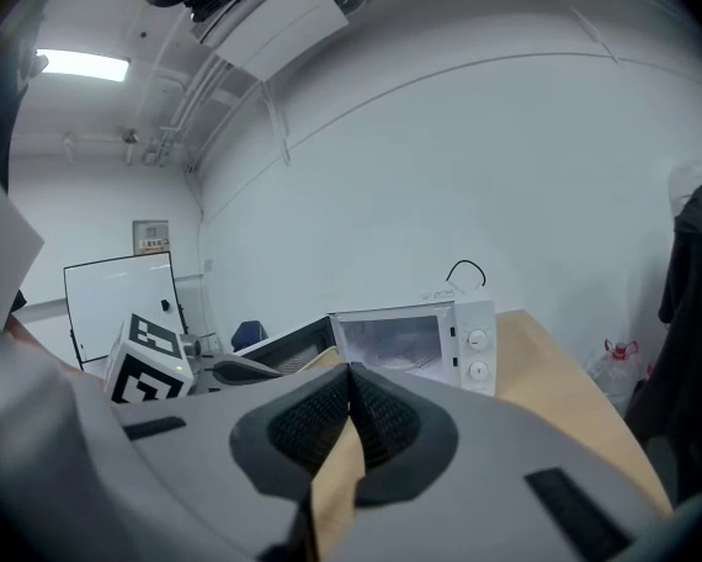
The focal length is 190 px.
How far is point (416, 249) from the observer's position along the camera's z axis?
2.947ft

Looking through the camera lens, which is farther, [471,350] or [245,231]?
[245,231]

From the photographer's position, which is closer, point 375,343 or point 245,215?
point 375,343

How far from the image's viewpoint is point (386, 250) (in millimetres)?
976

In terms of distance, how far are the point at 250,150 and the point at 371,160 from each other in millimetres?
1301

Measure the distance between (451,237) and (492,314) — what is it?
60.9cm

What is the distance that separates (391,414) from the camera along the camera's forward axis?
0.07 metres

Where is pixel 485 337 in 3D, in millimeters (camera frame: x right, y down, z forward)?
(264, 113, 313)

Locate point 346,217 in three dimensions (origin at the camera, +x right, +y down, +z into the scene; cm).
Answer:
(-2.6, -37.4, 105.6)

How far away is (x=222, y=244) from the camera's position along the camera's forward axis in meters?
1.80

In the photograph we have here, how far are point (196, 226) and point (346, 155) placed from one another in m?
2.25

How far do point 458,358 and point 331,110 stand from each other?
1522mm

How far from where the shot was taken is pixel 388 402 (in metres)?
0.08

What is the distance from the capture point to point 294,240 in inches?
50.06

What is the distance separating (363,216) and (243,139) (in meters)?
1.66

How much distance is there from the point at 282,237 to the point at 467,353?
1.33 meters

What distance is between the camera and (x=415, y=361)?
52.1 cm

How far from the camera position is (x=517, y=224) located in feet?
2.14

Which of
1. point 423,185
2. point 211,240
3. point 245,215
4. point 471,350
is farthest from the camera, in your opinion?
point 211,240

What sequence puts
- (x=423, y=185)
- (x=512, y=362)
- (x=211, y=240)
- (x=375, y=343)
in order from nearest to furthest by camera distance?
(x=512, y=362) < (x=375, y=343) < (x=423, y=185) < (x=211, y=240)

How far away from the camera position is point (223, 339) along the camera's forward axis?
2.05 m

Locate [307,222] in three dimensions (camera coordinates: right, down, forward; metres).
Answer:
(-0.296, -0.393, 1.198)

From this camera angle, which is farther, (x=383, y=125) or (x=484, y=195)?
(x=383, y=125)
